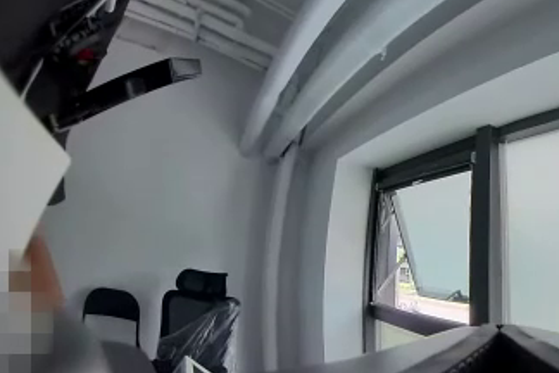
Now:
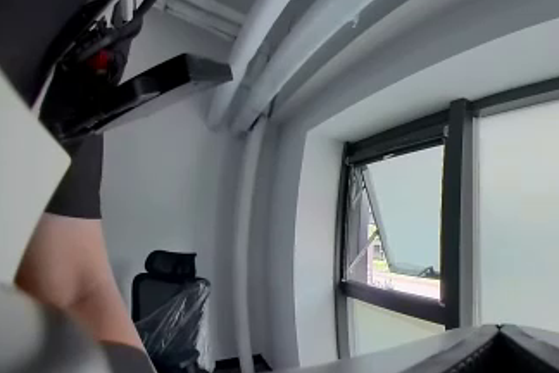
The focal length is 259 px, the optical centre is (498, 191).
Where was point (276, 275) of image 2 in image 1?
[306, 296]
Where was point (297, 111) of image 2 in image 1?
[328, 139]
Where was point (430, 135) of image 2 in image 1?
[458, 161]
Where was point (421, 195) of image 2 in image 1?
[450, 220]
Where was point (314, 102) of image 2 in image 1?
[344, 131]
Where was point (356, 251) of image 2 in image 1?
[384, 274]
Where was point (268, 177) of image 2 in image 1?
[299, 201]
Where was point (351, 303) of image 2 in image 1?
[378, 325]
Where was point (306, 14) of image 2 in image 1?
[336, 48]
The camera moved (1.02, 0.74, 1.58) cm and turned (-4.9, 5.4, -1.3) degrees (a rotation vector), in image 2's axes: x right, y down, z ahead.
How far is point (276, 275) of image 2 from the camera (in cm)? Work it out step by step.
In image 1: (306, 296)
Lens distortion: too large to triangulate
Depth ~ 127.9 cm
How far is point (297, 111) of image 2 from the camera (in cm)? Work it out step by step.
In image 1: (328, 139)
Lens distortion: too large to triangulate
Depth ~ 138.3 cm
